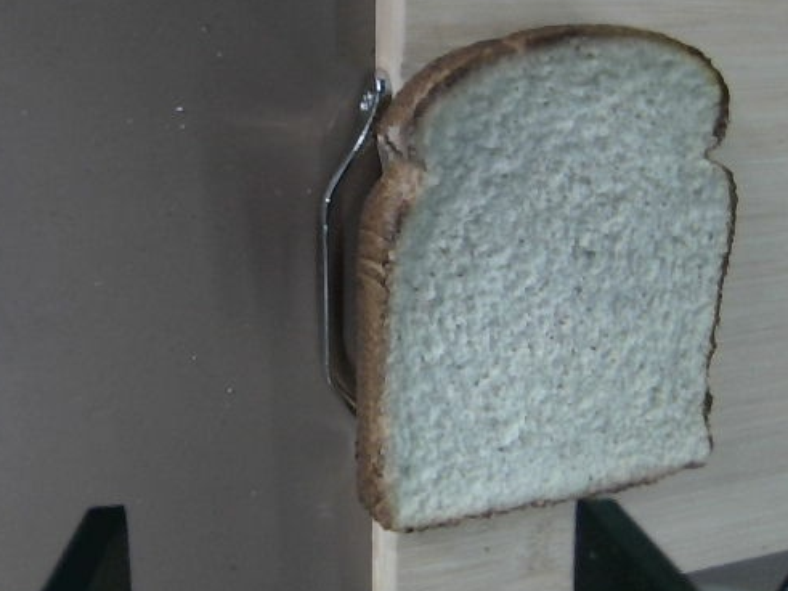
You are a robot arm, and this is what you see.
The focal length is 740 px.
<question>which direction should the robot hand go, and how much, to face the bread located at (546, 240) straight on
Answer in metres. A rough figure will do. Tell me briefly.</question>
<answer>The offset is 0.05 metres to the right and 0.06 metres up.</answer>
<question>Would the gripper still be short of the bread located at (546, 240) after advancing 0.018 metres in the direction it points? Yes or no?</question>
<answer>Yes</answer>
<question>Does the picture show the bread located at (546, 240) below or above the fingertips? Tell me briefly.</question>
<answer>In the picture, the bread located at (546, 240) is above the fingertips.</answer>
